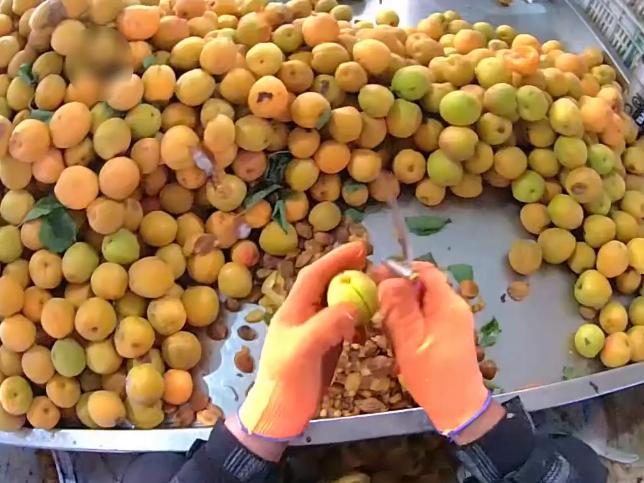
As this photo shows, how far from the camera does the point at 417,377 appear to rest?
0.949 ft

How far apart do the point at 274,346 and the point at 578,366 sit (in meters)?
0.416

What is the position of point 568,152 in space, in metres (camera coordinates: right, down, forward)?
(0.330, -0.134, 0.474)

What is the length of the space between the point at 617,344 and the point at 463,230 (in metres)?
0.266

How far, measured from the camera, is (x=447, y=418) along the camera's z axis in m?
0.289

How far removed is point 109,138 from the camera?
0.398 m

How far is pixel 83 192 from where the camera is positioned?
15.09 inches

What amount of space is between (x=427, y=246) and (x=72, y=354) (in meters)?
0.460

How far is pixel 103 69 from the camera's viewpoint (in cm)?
41.1

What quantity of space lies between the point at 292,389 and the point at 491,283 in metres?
0.324

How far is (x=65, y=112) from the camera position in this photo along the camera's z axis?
14.61 inches

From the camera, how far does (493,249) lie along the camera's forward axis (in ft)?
1.714

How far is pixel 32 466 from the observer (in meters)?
0.641

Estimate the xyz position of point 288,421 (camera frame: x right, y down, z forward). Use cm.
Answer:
(-2.8, 14.1, 29.9)

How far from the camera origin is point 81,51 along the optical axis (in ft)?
1.338

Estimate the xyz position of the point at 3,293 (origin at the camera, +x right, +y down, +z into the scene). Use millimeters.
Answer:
(-357, 40, 351)
